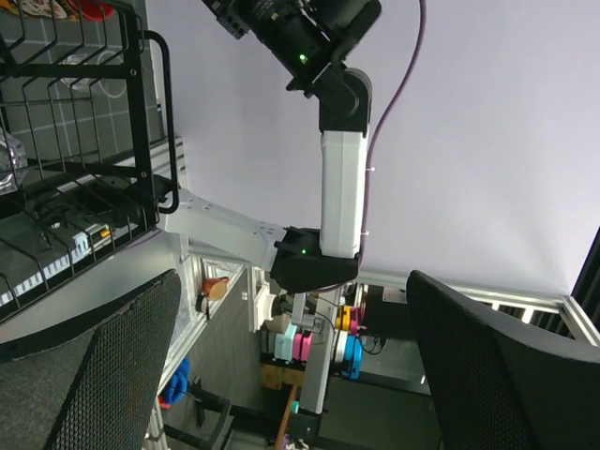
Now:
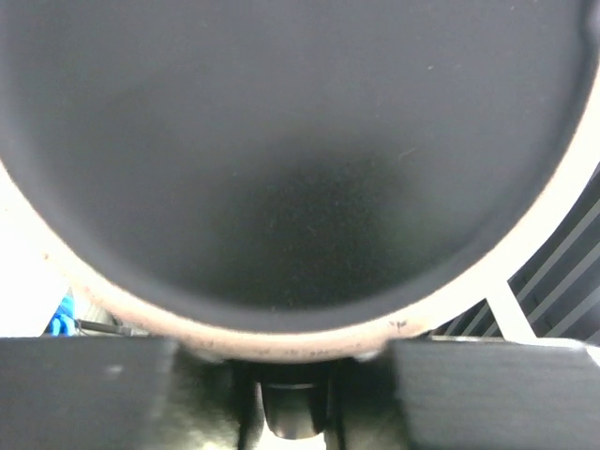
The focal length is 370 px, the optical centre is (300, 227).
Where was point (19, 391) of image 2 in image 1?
on the gripper
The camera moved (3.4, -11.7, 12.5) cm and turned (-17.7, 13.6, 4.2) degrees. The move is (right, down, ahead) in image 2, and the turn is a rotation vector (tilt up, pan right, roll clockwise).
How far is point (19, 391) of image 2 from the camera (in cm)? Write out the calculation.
Same point in image 1: it moves with the camera, so can't triangulate
Depth by eye ≈ 3.1 cm
